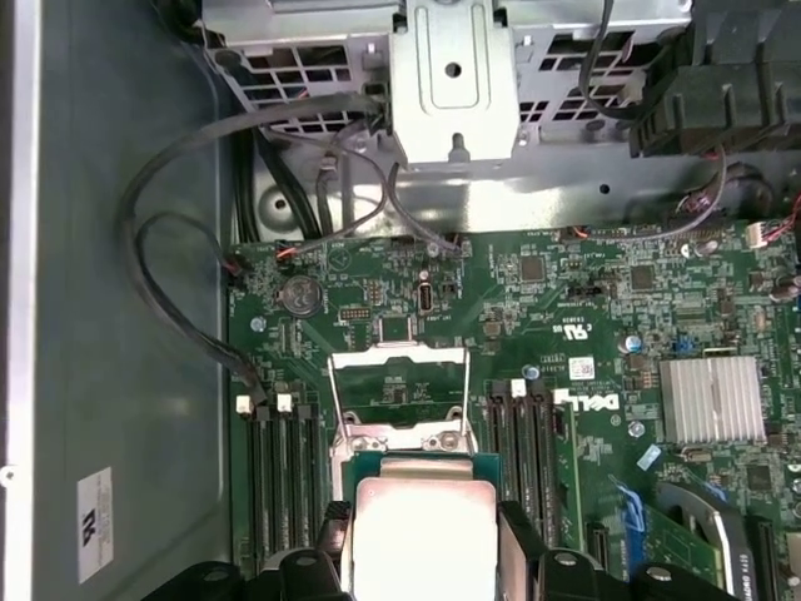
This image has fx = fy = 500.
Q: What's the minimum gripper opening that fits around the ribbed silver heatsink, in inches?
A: 1.8
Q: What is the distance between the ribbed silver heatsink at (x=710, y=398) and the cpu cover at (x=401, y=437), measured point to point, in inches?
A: 6.1
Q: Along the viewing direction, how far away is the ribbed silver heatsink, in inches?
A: 9.6
